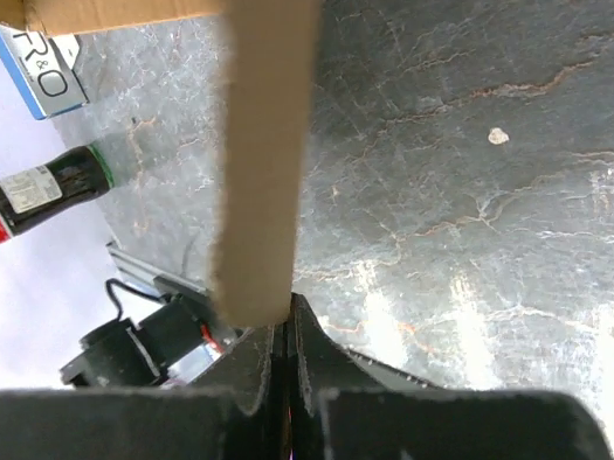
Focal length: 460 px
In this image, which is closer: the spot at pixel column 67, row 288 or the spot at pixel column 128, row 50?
spot at pixel column 128, row 50

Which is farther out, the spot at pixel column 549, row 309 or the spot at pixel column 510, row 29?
spot at pixel column 549, row 309

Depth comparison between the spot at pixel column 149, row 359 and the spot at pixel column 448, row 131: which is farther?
spot at pixel column 149, row 359

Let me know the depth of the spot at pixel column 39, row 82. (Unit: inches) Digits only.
17.2

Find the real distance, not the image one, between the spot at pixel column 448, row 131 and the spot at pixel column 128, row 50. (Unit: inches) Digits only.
10.7

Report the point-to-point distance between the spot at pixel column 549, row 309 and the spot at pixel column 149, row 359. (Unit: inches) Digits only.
15.9

